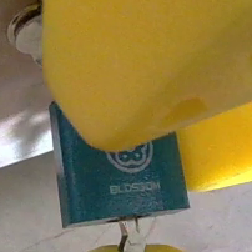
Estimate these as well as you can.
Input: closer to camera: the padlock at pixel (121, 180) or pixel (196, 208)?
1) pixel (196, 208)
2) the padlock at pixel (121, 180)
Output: 2) the padlock at pixel (121, 180)
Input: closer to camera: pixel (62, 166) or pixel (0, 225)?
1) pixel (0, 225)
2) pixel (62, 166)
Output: 2) pixel (62, 166)
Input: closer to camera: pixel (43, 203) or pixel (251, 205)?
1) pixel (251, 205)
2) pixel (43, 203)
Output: 2) pixel (43, 203)
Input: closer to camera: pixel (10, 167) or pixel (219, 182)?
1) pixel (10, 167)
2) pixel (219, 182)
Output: 2) pixel (219, 182)
